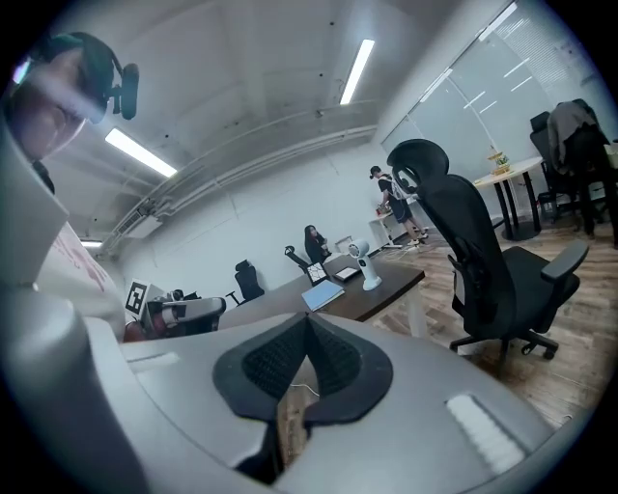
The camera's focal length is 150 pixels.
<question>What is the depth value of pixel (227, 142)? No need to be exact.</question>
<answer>1.9 m</answer>
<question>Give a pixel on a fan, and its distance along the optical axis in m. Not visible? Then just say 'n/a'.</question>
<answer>(366, 263), 0.5 m</answer>
